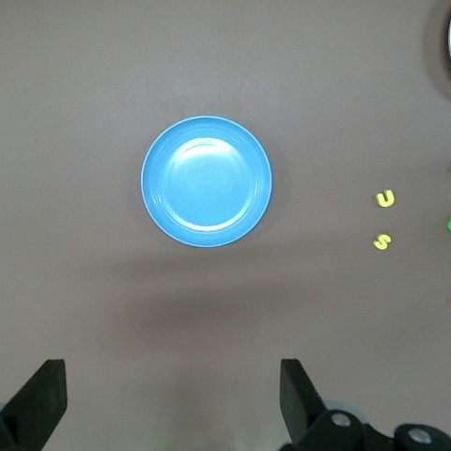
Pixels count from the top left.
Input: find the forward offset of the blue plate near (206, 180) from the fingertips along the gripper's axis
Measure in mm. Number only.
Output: 415
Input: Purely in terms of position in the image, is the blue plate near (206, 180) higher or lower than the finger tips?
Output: higher
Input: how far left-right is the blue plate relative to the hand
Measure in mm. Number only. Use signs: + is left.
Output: -23
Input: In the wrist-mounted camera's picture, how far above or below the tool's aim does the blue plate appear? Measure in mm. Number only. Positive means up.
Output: 102
